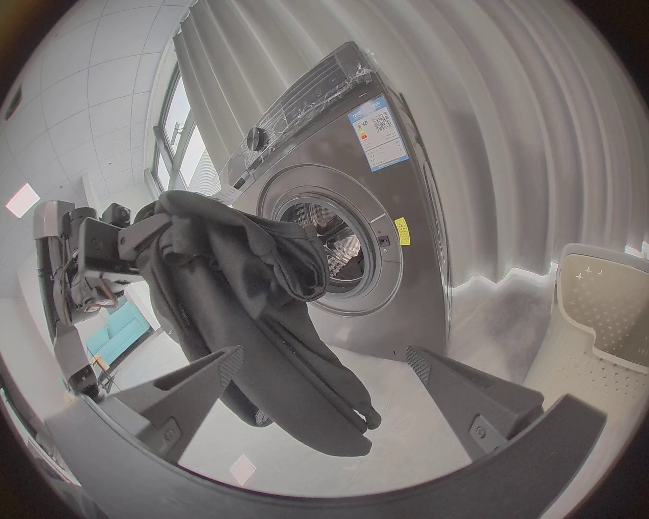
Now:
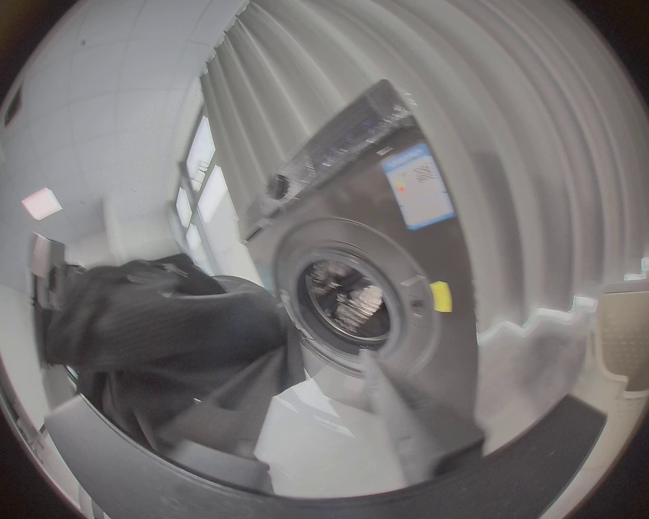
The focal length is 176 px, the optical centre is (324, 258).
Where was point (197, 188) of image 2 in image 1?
[174, 151]
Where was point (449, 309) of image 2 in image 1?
[408, 242]
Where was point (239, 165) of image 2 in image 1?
[218, 123]
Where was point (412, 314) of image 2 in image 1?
[380, 249]
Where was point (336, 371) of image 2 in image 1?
[319, 310]
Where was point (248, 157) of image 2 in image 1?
[227, 115]
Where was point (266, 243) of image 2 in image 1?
[249, 192]
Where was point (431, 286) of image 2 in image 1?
[395, 222]
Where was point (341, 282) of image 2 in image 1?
[324, 232]
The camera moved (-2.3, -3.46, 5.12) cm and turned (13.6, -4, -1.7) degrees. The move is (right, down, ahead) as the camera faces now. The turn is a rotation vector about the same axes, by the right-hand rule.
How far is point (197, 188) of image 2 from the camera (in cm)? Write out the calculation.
Match in image 1: (174, 151)
Lens distortion: too large to triangulate
Depth ≈ 213.1 cm
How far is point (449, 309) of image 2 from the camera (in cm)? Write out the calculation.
Match in image 1: (408, 242)
Lens distortion: too large to triangulate
Depth ≈ 24.2 cm
